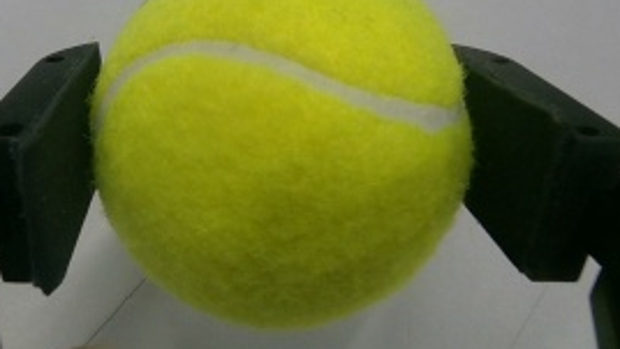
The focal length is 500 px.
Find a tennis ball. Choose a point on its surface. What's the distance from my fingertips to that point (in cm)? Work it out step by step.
Where the fingertips would meet: pixel (260, 101), depth: about 10.8 cm
Tennis ball: pixel (281, 125), depth: about 7.4 cm
Ahead = object depth - fingertip depth = 7.4 - 10.8 = -3.4 cm
Right of the fingertips: about 0.2 cm
Down from the fingertips: about 0.5 cm
Straight-line distance = sqrt(ahead^2 + right^2 + down^2) = sqrt((-3.4)^2 + 0.2^2 + 0.5^2) = 3.4 cm
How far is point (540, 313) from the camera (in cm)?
14.7
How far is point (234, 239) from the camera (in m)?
0.079
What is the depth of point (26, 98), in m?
0.086
